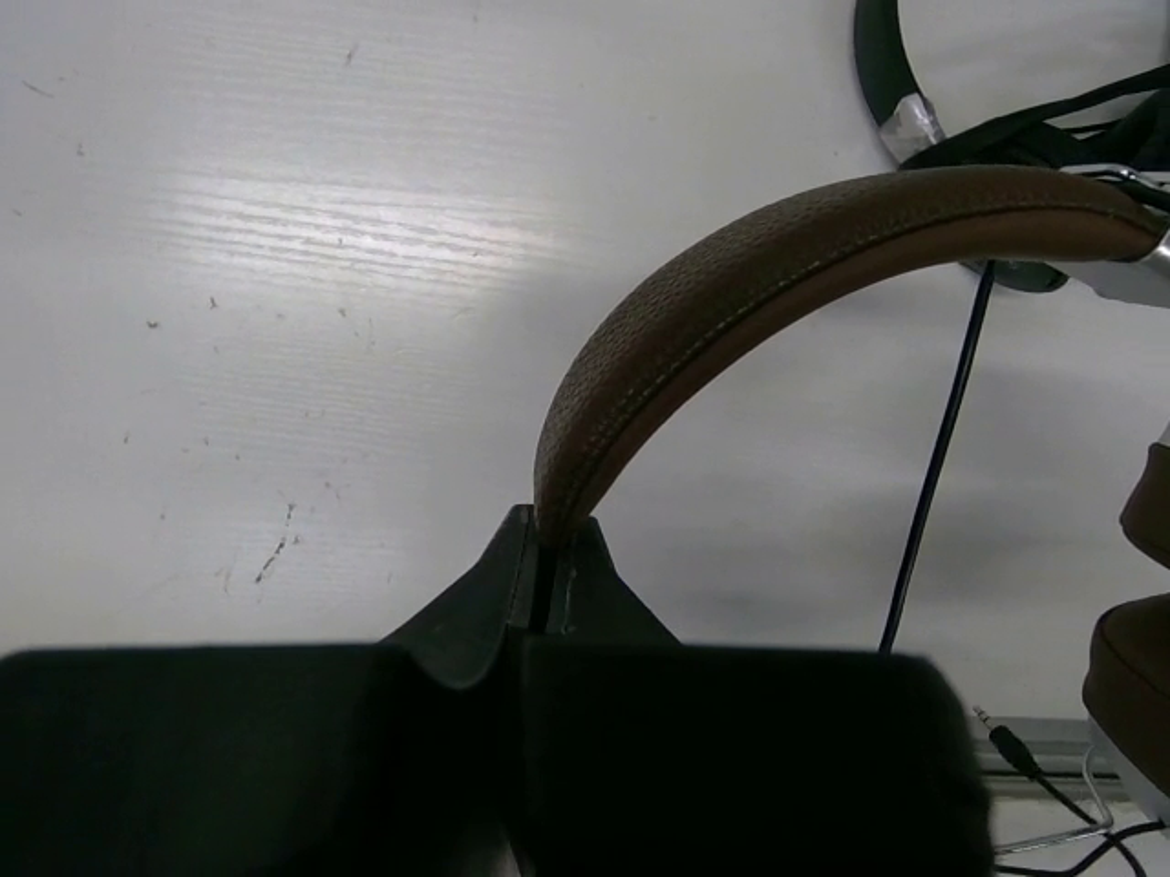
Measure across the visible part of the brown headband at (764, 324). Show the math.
Physical size ≈ 9.2 cm
Opposite edges: (542, 435), (1068, 175)
Apparent size = √((1068 - 542)² + (435 - 175)²) = 587 px
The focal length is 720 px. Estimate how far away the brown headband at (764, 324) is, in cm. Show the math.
Distance from the camera = focal length × physical size / apparent size = 720 × 9.2 / 587 = 11.3 cm
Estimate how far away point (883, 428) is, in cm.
32.5
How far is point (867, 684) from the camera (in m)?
0.033
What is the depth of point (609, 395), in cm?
11.0
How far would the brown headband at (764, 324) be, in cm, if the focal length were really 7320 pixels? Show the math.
Distance from the camera = focal length × physical size / apparent size = 7320 × 9.2 / 587 = 114.7 cm
